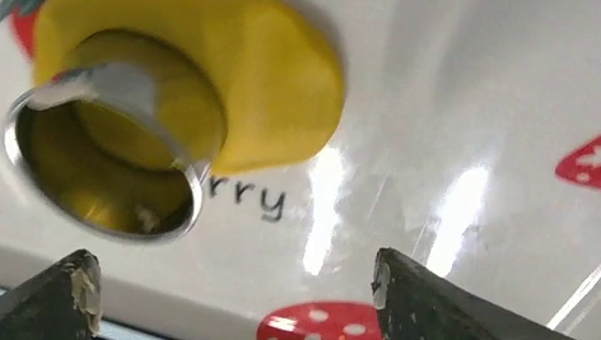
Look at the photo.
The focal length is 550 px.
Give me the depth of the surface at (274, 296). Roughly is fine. Measured from the camera, the surface at (274, 296) is 24 cm away.
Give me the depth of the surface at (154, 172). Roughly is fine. Measured from the camera, the surface at (154, 172) is 19 cm away.
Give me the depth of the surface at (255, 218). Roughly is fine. Measured from the camera, the surface at (255, 218) is 21 cm away.
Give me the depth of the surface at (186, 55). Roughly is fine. Measured from the camera, the surface at (186, 55) is 16 cm away.
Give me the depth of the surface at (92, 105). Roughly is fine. Measured from the camera, the surface at (92, 105) is 18 cm away.
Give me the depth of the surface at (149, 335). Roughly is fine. Measured from the camera, the surface at (149, 335) is 29 cm away.
